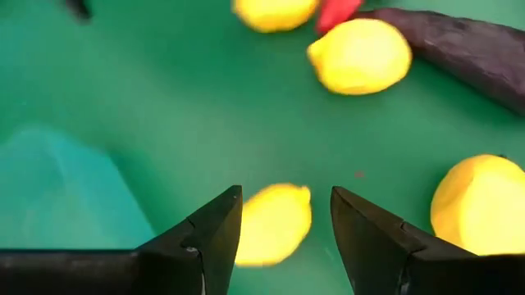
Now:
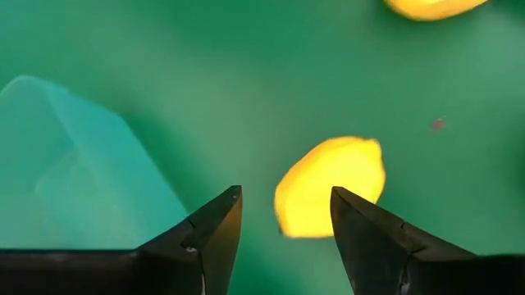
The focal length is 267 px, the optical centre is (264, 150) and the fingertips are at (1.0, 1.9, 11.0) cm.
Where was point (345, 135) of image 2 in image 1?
[285, 182]
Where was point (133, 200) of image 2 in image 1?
[112, 224]
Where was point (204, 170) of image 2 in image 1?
[173, 201]
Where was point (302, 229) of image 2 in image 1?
[249, 255]
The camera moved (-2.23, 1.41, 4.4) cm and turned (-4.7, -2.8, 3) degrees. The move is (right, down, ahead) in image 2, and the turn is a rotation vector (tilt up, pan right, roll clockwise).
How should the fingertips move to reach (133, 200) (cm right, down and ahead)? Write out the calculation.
Same point in image 1: (112, 224)
Lens distortion: small
Corrected for the turn = (112, 224) rotated by (4.7, 2.8, -3) degrees = (135, 206)
Parallax in y = 206 − 200 = 6 px, too small to triangulate
Depth by eye ≈ 16.7 cm
Right of the camera = (x − centre x) × depth / focal length = (133 − 264) × 16.7 / 267 = -8.2 cm
Down from the camera = (y − centre y) × depth / focal length = (200 − 150) × 16.7 / 267 = 3.1 cm
From the fingertips = (right, down, depth) − fingertips = (-8.2, 3.1, 16.7) − (1.0, 1.9, 11.0) = (-9.2, 1.2, 5.7) cm
If I closed now, would that point be between the fingertips? no
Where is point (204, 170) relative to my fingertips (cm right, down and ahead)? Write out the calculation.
Same point in image 1: (173, 201)
Lens distortion: small, but the parallax is too slight for a reliable depth
Depth by eye ≈ 19.4 cm
Right of the camera = (x − centre x) × depth / focal length = (204 − 264) × 19.4 / 267 = -4.4 cm
Down from the camera = (y − centre y) × depth / focal length = (170 − 150) × 19.4 / 267 = 1.5 cm
From the fingertips = (right, down, depth) − fingertips = (-4.4, 1.5, 19.4) − (1.0, 1.9, 11.0) = (-5.4, -0.4, 8.4) cm
If I closed now, would that point be between the fingertips? no
